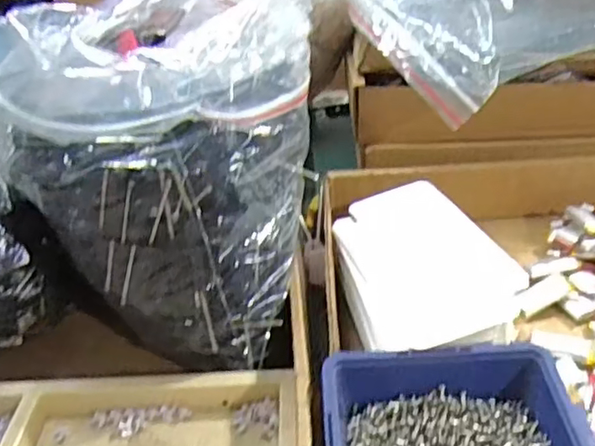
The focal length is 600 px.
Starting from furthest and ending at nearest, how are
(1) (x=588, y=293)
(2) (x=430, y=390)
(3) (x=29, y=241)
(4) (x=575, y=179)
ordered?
(4) (x=575, y=179) > (1) (x=588, y=293) > (3) (x=29, y=241) > (2) (x=430, y=390)

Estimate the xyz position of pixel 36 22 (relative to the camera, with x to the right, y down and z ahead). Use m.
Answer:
(-0.164, -0.127, 0.376)

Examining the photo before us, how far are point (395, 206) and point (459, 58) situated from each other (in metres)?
0.123

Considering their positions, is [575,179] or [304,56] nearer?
[304,56]

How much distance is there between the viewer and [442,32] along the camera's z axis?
1.560 feet

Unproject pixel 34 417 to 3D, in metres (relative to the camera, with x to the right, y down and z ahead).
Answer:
(-0.159, 0.117, 0.366)

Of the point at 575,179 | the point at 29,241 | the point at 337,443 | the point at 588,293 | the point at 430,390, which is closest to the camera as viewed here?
the point at 337,443

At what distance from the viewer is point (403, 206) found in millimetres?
468

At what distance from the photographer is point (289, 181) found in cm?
39.3

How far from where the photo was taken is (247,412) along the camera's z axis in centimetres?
37.0

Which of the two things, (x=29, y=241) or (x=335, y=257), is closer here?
(x=29, y=241)

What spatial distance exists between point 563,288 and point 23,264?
37.1 centimetres

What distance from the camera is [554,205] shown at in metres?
0.532

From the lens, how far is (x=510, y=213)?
536 millimetres

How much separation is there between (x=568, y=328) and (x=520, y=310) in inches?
1.31

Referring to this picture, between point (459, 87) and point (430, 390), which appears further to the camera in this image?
point (459, 87)

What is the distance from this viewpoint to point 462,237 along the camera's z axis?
422 mm

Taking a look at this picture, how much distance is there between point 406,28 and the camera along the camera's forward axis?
48.5 cm

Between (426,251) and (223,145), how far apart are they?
16.5 centimetres

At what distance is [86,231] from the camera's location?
358 millimetres

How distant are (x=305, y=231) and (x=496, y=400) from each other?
0.797 feet

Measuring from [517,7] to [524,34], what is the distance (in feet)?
0.111

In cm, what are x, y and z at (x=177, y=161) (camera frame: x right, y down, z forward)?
(-6.6, -3.4, 33.0)
